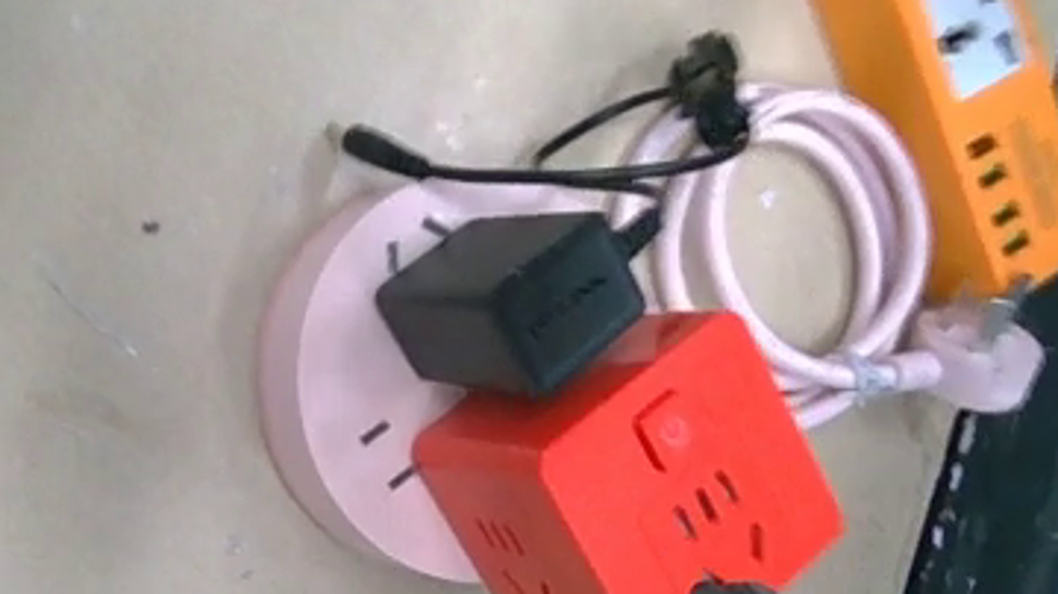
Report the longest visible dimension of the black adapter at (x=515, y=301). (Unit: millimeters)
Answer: About 60mm, I think.
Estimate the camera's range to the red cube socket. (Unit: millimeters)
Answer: About 253mm from the camera.
